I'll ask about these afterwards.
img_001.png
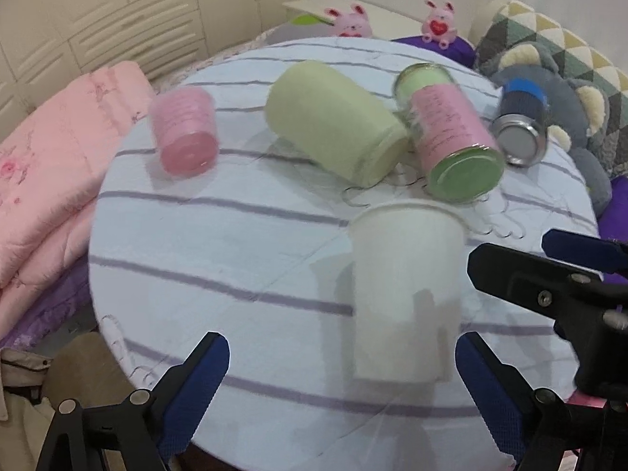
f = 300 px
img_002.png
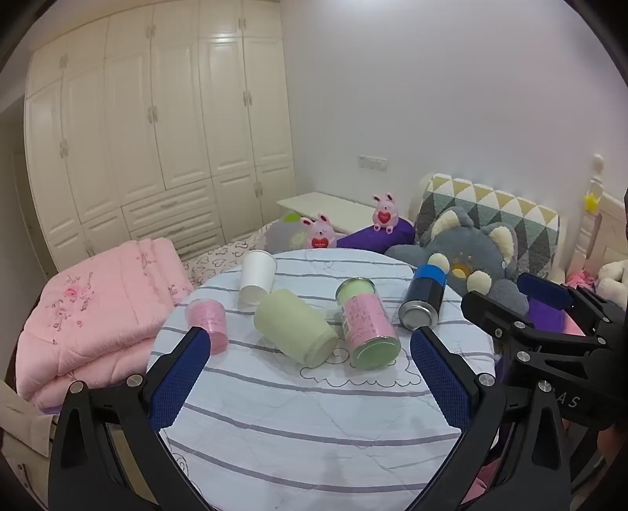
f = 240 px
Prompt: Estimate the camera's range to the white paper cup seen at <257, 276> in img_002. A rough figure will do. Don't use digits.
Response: seventeen inches

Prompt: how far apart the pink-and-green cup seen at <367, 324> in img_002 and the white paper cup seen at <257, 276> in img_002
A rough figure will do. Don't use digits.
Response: nine inches

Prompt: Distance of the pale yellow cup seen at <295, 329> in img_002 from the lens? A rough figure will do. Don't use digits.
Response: twelve inches

